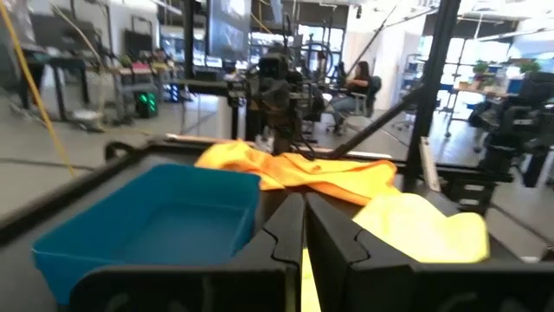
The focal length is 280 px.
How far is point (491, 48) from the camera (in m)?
4.13
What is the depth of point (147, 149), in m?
0.76
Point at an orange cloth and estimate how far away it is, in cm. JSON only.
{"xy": [352, 181], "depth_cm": 63.8}
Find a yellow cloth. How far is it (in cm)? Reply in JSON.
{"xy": [437, 238], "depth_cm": 43.5}
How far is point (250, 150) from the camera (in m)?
0.65
